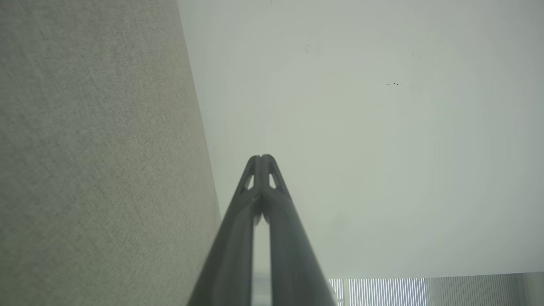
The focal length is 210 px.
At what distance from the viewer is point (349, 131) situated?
0.696m

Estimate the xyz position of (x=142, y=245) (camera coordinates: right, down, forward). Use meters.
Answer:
(-0.138, 0.109, 0.221)

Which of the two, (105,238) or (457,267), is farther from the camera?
(457,267)

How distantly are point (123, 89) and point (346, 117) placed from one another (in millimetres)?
609

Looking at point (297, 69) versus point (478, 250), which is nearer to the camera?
point (297, 69)

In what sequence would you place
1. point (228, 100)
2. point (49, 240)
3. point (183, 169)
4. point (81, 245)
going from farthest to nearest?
point (228, 100) → point (183, 169) → point (81, 245) → point (49, 240)

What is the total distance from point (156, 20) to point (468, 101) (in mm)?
847

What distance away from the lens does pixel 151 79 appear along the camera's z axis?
24.3cm

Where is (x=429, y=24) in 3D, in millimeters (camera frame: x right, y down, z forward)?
(414, -312, 525)

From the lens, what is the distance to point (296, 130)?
693 millimetres

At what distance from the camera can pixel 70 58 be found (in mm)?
141

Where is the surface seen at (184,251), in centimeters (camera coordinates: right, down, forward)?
(-13.4, 16.7, 32.2)

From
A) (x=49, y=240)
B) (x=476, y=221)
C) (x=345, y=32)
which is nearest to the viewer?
(x=49, y=240)

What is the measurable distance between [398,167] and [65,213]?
89.0cm

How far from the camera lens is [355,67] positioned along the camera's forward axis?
1.923 ft

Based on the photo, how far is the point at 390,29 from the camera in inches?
21.05

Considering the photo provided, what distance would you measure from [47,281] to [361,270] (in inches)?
47.14

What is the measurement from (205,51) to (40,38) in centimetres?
47.9

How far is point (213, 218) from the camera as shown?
0.484 m

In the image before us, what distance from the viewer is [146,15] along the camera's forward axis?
23.6 centimetres

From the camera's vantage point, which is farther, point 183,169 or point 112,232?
point 183,169

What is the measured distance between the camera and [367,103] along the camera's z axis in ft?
2.110

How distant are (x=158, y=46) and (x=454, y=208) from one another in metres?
1.182
